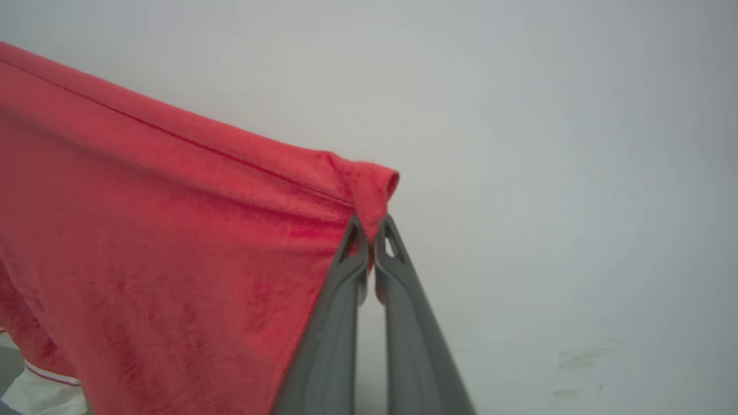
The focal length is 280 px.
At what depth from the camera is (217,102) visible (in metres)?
0.332

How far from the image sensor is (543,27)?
0.981ft

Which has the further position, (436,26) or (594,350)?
(594,350)

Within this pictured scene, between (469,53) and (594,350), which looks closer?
(469,53)

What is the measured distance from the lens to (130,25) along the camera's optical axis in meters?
0.320

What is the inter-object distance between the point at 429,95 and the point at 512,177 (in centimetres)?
14.5

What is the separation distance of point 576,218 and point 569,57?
0.641 feet

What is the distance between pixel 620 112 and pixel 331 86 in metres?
0.336

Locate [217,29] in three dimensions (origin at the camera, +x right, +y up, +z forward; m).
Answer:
(-0.173, 0.201, 0.320)

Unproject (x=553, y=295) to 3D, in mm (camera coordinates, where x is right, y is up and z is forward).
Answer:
(269, -133, 402)

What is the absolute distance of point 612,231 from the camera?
0.363 m

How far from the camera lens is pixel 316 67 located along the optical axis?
0.327m

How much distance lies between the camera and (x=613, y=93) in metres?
0.310

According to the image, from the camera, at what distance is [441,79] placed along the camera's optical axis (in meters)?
0.324

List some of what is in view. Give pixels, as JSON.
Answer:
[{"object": "garment", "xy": [145, 230]}]

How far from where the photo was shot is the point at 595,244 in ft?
1.220

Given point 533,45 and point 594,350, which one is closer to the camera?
point 533,45

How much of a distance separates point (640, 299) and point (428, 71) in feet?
1.459
